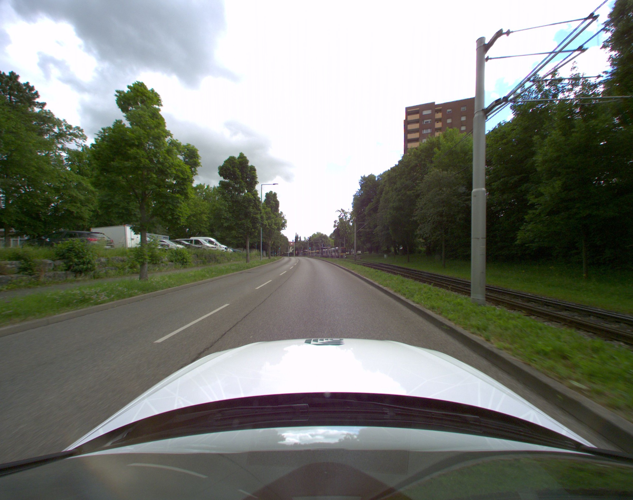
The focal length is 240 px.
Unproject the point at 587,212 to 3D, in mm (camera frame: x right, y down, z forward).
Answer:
(13444, -1787, 11925)

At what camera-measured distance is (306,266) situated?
2418 centimetres

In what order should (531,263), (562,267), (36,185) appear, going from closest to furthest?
(562,267) < (531,263) < (36,185)

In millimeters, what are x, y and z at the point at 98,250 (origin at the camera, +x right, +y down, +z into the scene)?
(-11936, 122, 12677)

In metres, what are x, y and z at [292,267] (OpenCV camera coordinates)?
(-2.79, 1.81, 23.22)

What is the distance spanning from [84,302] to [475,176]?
11303 millimetres

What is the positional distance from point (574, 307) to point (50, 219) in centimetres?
3884

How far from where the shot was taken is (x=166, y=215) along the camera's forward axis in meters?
9.52

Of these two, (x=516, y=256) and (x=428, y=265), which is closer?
(x=516, y=256)

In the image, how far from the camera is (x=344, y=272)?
16.5 meters

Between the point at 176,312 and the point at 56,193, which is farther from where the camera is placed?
the point at 56,193

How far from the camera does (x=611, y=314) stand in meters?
6.13

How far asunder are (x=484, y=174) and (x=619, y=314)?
15.8 feet

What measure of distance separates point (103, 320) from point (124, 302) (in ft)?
6.73

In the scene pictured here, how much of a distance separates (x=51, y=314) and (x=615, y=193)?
25.2 meters

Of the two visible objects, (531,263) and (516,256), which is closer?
(531,263)

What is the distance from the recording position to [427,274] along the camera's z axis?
1649cm

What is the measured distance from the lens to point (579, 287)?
409 inches

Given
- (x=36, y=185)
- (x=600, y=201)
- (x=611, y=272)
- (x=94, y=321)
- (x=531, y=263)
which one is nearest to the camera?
(x=94, y=321)

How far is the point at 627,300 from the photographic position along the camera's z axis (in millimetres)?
8227

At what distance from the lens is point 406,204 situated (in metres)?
33.0

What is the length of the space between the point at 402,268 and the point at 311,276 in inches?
517

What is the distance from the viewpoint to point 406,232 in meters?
32.0
